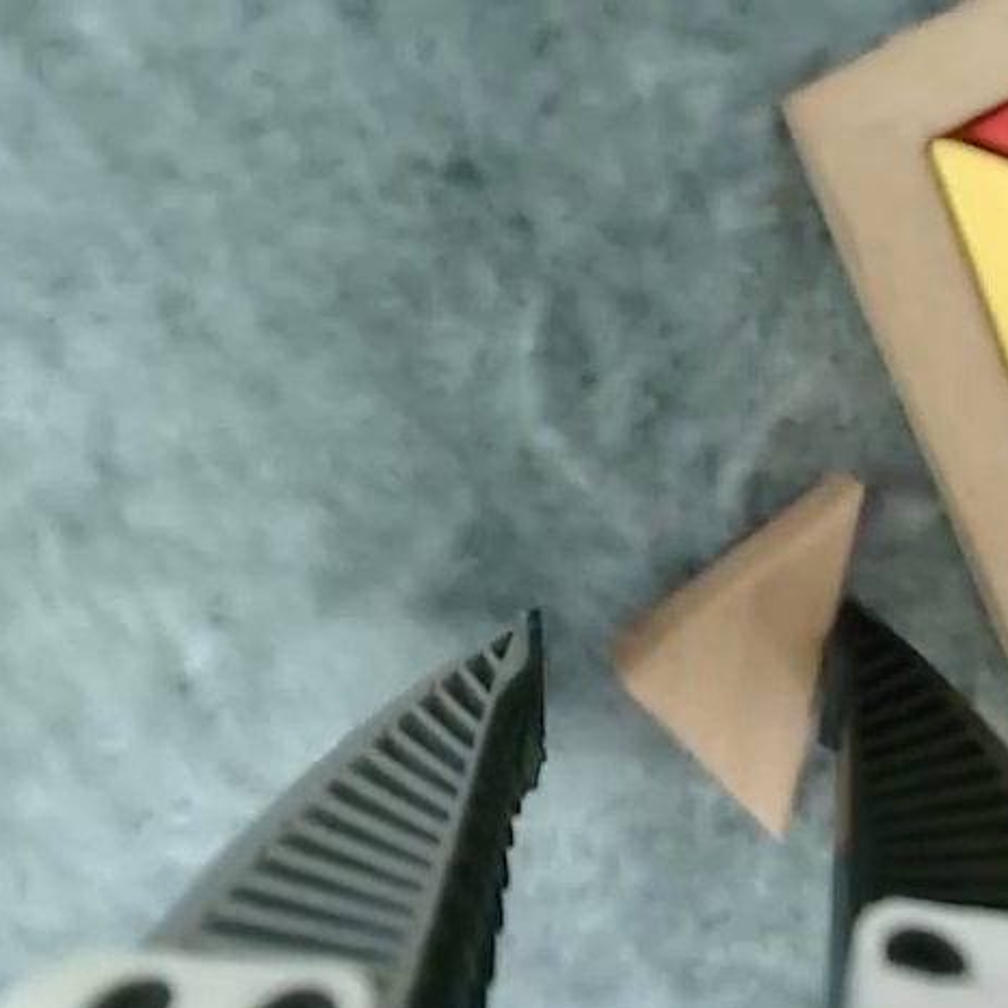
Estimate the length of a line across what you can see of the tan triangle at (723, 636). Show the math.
Physical span ≈ 2.0 cm
Endpoints: (643, 620), (822, 656)
Span in pixels = sqrt((822 - 643)^2 + (656 - 620)^2) = 183 px
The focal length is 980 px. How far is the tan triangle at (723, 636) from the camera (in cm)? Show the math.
Distance = focal length * physical span / span in pixels = 980 * 2.0 / 183 = 10.7 cm
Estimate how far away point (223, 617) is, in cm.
11.1
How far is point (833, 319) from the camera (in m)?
0.097
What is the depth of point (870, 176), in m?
0.087
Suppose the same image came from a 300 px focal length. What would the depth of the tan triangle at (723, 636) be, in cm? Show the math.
Distance = focal length * physical span / span in pixels = 300 * 2.0 / 183 = 3.3 cm
